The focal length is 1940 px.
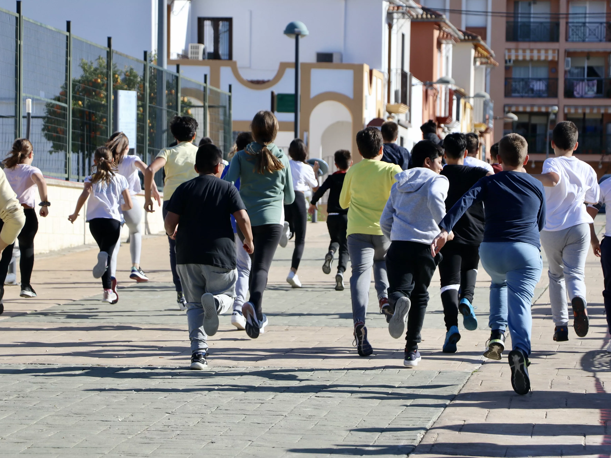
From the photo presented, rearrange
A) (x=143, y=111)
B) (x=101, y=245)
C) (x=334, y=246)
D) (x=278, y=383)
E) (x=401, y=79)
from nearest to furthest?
(x=278, y=383), (x=101, y=245), (x=334, y=246), (x=143, y=111), (x=401, y=79)

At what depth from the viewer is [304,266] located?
28938 mm

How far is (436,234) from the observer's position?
13661mm

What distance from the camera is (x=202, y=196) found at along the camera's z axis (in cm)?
1339

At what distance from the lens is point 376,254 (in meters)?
15.6

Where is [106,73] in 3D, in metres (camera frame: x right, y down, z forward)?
(-3.55, -2.78, 34.67)

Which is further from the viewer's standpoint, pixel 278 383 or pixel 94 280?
pixel 94 280

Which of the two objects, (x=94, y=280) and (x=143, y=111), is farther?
(x=143, y=111)

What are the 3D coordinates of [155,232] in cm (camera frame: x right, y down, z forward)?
(-313, 8, 4048)

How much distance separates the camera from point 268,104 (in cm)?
6457

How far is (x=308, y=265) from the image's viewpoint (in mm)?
29313

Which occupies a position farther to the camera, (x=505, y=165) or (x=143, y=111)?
(x=143, y=111)

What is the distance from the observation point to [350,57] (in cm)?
6756

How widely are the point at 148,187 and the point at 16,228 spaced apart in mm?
10801

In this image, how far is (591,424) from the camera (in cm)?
1032

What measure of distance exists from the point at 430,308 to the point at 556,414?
9316 mm

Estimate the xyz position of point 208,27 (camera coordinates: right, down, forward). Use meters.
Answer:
(-3.40, -7.03, 67.76)

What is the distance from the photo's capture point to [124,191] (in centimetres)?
1990

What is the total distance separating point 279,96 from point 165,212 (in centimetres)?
2510

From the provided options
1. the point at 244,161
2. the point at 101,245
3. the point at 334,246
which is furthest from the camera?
the point at 334,246

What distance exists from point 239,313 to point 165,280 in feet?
30.8

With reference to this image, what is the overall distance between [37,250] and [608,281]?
54.0ft

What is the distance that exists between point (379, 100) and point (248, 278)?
52.7 meters
